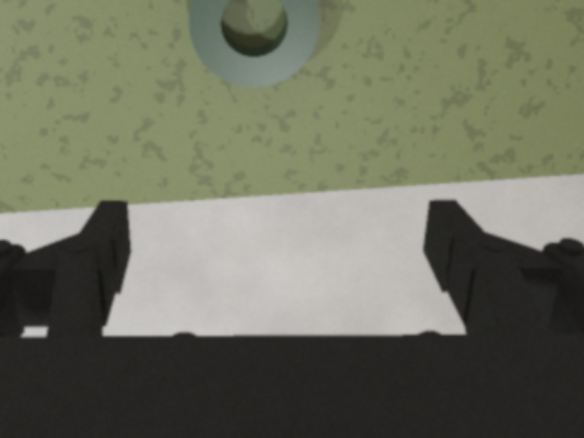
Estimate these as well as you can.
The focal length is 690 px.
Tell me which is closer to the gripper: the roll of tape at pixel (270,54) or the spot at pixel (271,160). My pick is the roll of tape.
